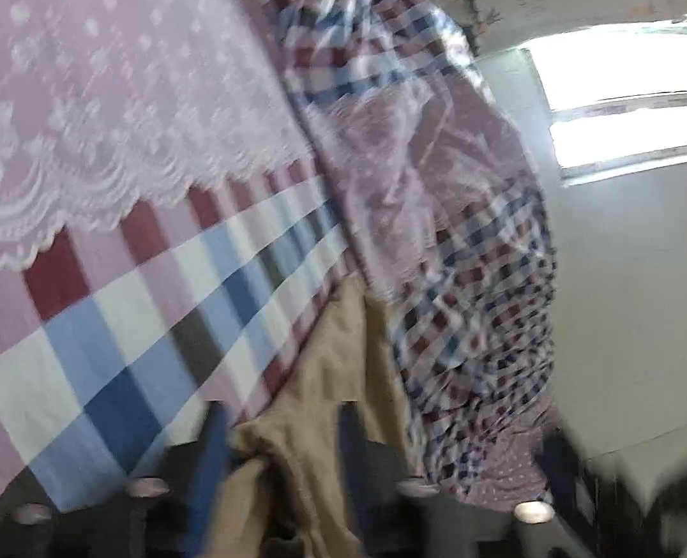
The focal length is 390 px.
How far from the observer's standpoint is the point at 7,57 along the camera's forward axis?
72 millimetres

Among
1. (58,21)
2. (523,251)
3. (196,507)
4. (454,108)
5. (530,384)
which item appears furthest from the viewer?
(530,384)

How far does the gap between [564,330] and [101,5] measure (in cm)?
141.2

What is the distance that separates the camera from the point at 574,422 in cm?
131.4

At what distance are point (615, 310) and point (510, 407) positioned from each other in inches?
26.01

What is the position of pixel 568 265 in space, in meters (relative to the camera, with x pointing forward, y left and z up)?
(1.124, -0.729, 0.056)

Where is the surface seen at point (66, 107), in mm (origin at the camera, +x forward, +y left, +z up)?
(99, 88, 60)

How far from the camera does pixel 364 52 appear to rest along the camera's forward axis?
0.40 m

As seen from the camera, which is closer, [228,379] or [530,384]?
[228,379]

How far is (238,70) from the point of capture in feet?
0.83

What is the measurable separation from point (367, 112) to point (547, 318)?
680 mm

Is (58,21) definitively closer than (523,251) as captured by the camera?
Yes

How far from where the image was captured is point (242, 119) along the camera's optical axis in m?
0.24

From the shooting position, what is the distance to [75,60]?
10.4 cm

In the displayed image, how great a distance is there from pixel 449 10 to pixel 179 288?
0.99m

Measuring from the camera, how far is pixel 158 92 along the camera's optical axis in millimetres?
157

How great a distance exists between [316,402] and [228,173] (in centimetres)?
13.7

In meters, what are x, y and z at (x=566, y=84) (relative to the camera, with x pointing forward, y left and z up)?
(1.002, -0.734, 0.622)

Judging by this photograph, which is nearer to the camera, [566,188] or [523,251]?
[523,251]

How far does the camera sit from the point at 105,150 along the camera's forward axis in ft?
0.38

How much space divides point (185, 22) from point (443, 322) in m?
0.48

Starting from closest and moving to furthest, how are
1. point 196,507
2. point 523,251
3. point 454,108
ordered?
point 196,507 → point 454,108 → point 523,251

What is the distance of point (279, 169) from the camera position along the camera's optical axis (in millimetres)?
286
